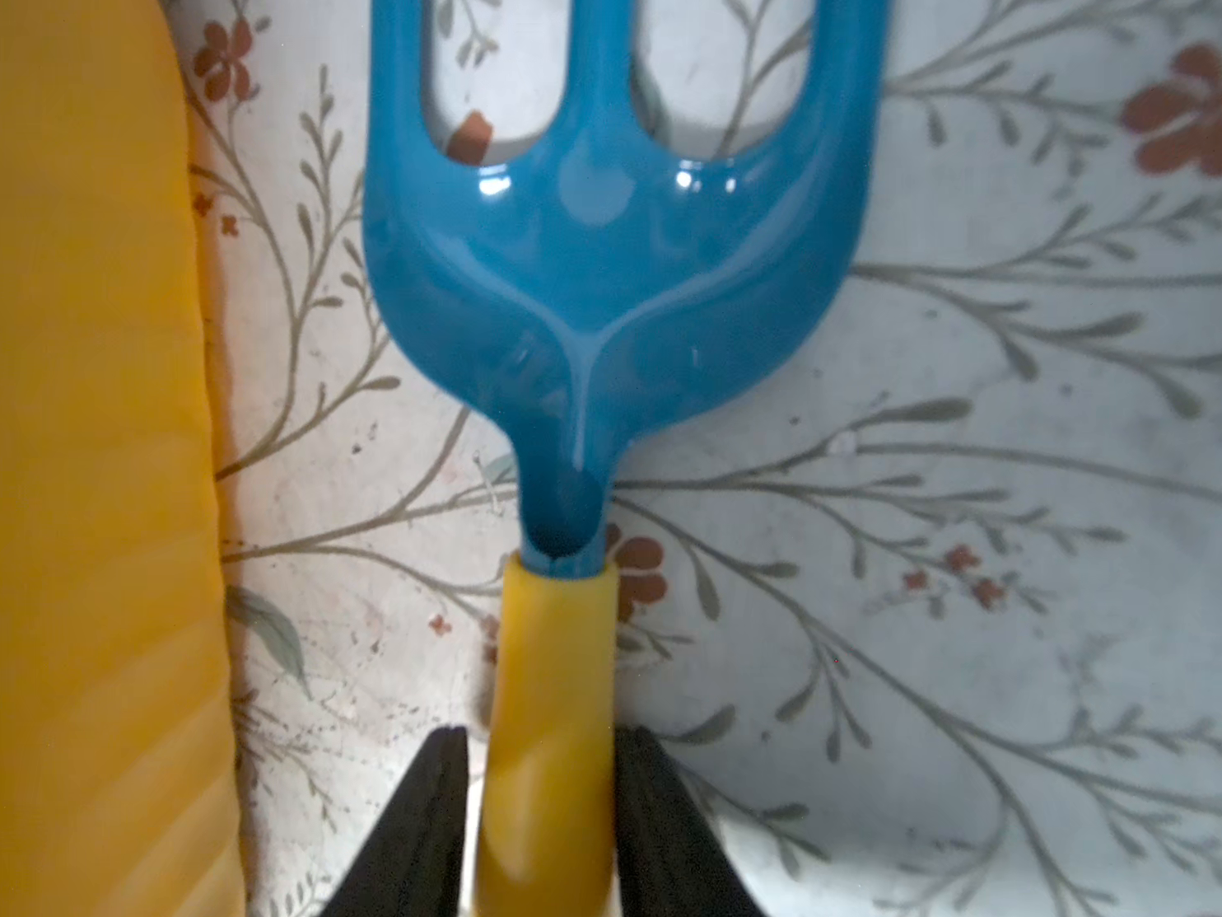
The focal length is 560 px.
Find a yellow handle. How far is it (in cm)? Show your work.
Pixel: (544, 848)
Edges: (488, 750), (612, 760)
Size in the image = √((612 − 488)² + (760 − 750)²) = 124 px
Actual size ≈ 1.9 cm
Distance from the camera = focal length × actual size ÷ size in the image = 560 × 1.9 ÷ 124 = 8.6 cm
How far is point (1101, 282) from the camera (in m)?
0.072
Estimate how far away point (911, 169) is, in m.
0.075
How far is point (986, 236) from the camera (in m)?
0.074
